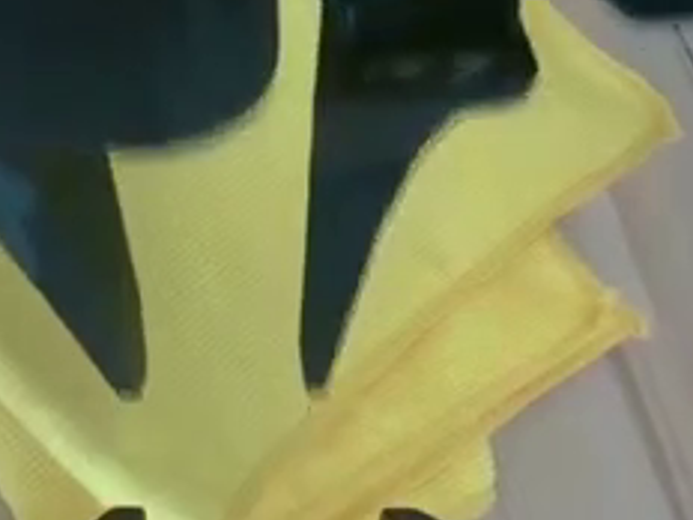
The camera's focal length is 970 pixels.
Prompt: how far between point (x=437, y=22) and point (x=586, y=91)
(A) 18.8 cm
(B) 8.8 cm
(C) 40.3 cm
Response: A

Prompt: 20 cm: is point (x=586, y=91) farther than that from the camera?
(A) No
(B) Yes
Response: B

Prompt: Could you check which is nearer to the camera, point (x=512, y=518) or point (x=4, y=303)?
(A) point (x=4, y=303)
(B) point (x=512, y=518)
Response: A

Prompt: Compare point (x=437, y=22) with point (x=183, y=49): which one is closer to the camera?
(A) point (x=437, y=22)
(B) point (x=183, y=49)
Response: B

